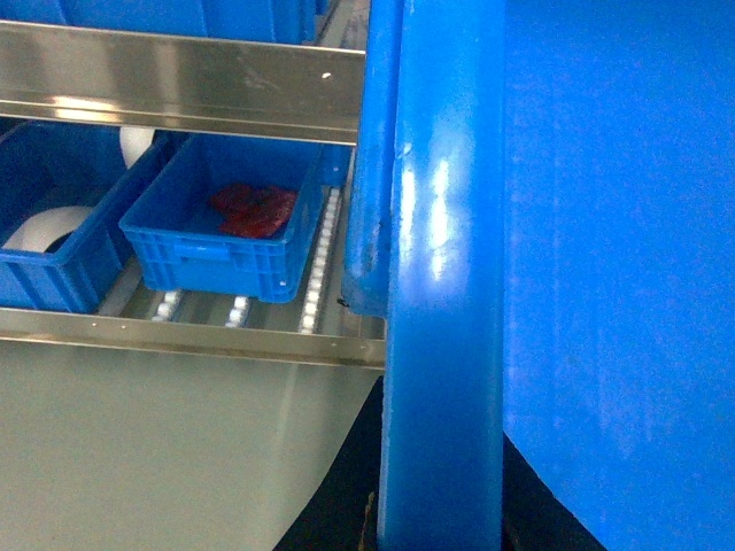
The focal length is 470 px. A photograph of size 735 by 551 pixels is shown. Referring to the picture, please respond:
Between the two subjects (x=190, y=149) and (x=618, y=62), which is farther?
(x=190, y=149)

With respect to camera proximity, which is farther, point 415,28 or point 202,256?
point 202,256

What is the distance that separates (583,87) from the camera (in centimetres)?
23.9

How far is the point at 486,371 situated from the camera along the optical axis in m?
0.065

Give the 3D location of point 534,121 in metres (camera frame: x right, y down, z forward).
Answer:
(0.079, -0.083, 0.234)

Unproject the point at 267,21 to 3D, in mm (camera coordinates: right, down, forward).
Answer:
(-100, -239, 418)

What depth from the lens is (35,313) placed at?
2.880ft

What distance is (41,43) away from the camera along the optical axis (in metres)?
0.436

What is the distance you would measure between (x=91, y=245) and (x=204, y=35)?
0.609m

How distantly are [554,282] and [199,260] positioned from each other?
795mm

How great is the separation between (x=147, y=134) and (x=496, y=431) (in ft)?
3.892

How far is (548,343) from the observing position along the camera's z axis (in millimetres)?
220

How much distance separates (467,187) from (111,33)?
0.492m

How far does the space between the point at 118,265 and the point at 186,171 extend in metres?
0.265

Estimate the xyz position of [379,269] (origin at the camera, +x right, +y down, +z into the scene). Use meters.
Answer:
(0.000, -0.003, 0.082)

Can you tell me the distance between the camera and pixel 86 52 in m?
0.438

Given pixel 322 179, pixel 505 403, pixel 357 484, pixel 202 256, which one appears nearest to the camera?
pixel 357 484

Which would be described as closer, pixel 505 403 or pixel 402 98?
pixel 402 98

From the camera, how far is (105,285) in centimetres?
93.7

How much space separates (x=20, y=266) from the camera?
812 millimetres

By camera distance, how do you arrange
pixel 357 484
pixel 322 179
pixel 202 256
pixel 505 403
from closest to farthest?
pixel 357 484
pixel 505 403
pixel 202 256
pixel 322 179

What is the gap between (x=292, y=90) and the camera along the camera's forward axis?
1.505ft
